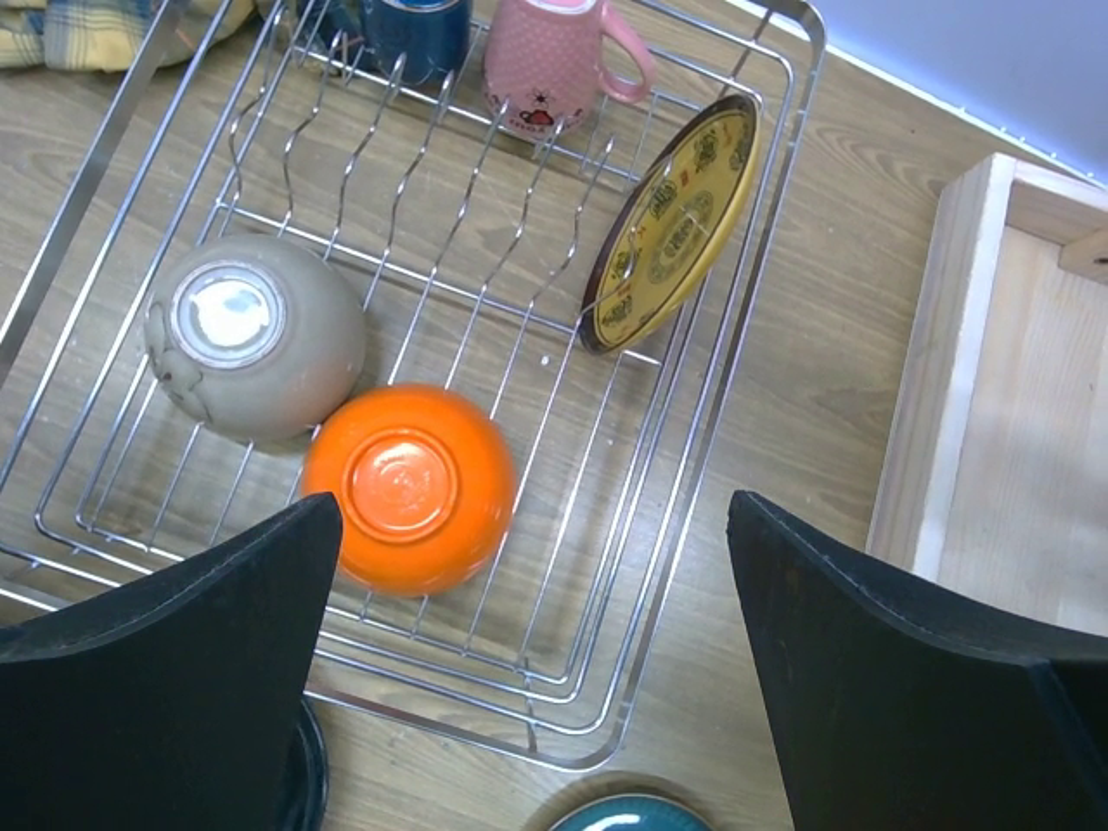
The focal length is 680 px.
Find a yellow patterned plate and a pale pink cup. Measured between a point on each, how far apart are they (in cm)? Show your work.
Yellow patterned plate: pixel (670, 222), depth ~ 33.5 cm
Pale pink cup: pixel (546, 63), depth ~ 35.7 cm
Gap across the image ~ 11.0 cm
Depth gap = 35.7 - 33.5 = 2.2 cm
Straight-line distance = sqrt(gap across the image**2 + depth gap**2) = sqrt(11.0**2 + 2.2**2) = 11.2 cm
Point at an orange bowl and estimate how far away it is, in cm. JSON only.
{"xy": [409, 487], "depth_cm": 32.6}
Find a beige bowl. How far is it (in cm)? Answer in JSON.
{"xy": [258, 338], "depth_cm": 32.0}
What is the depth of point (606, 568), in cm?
41.5
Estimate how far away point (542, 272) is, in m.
0.43
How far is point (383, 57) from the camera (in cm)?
39.7
